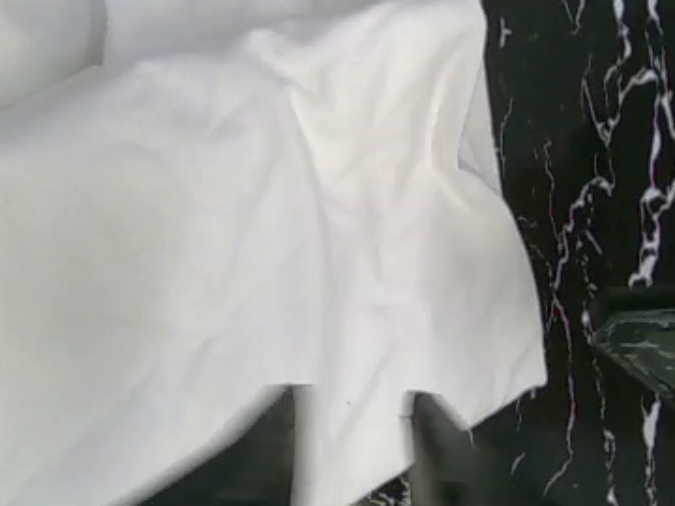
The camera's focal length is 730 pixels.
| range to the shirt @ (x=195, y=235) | 23.5 cm |
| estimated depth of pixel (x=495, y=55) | 39.5 cm |
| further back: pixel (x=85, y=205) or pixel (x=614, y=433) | Pixel (x=614, y=433) |
